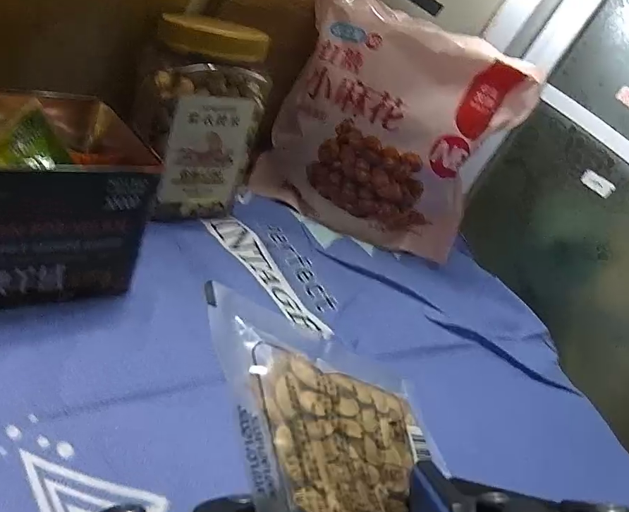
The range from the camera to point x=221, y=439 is 24 centimeters.
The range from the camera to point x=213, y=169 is 41 centimeters.
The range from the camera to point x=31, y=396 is 21 centimeters.
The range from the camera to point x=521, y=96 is 48 centimeters.
